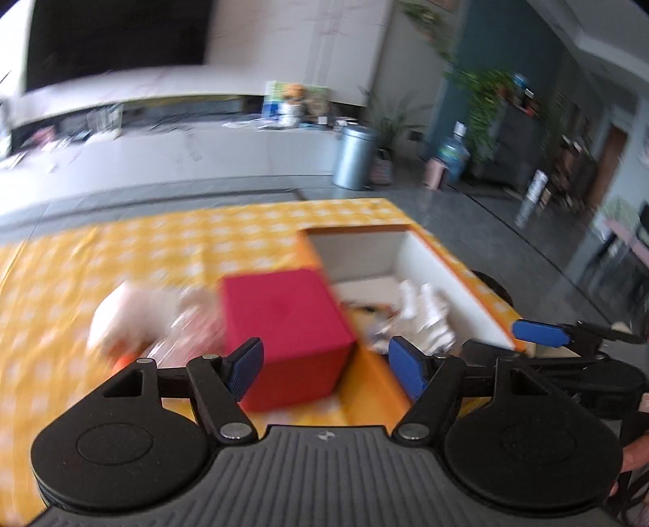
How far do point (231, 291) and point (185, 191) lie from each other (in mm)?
1442

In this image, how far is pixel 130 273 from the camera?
0.42 meters

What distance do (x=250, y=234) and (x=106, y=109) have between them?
155.9 centimetres

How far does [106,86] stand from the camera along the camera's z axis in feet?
3.77

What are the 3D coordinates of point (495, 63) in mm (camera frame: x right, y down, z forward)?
(1610, -1973, 2048)

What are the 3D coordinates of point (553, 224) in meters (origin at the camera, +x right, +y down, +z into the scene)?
(2.462, -0.497, 2.578)

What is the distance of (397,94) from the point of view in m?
2.03

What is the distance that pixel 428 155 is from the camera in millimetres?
2526

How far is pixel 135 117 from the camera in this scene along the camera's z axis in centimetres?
137.6

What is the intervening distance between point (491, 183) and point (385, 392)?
3.34m

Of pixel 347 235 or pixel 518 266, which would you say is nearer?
pixel 347 235

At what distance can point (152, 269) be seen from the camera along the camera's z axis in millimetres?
441

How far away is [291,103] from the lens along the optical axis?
5.494ft

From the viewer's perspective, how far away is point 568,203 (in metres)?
3.61

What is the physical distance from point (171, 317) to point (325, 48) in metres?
1.99

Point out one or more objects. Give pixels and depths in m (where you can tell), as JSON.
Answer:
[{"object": "water bottle", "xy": [452, 156]}, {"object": "red cube box", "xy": [284, 324], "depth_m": 0.273}, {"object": "yellow checked tablecloth", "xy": [122, 260], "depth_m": 0.441}, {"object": "grey bin", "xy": [355, 156], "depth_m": 1.760}]

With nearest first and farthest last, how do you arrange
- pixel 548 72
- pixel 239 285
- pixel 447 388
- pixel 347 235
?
1. pixel 447 388
2. pixel 239 285
3. pixel 347 235
4. pixel 548 72

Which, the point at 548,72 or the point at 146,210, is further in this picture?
the point at 548,72
